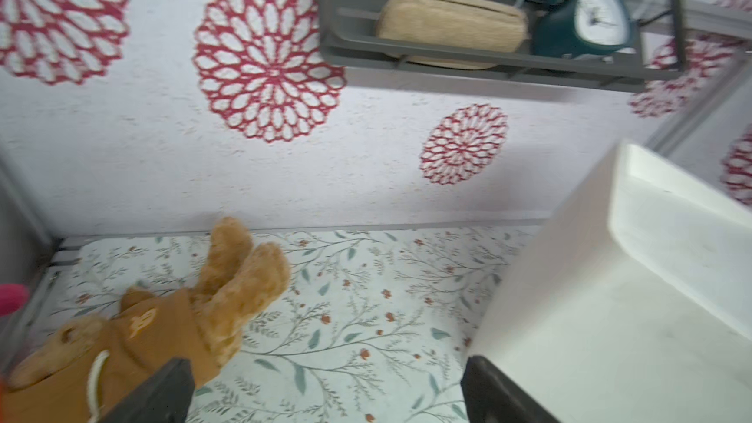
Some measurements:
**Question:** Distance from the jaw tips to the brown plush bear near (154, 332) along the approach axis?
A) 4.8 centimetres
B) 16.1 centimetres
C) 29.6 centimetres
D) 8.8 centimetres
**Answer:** B

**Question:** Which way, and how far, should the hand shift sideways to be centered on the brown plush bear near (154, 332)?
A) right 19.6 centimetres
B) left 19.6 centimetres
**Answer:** B

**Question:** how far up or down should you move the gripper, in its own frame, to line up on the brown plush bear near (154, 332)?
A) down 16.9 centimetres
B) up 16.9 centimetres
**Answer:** A

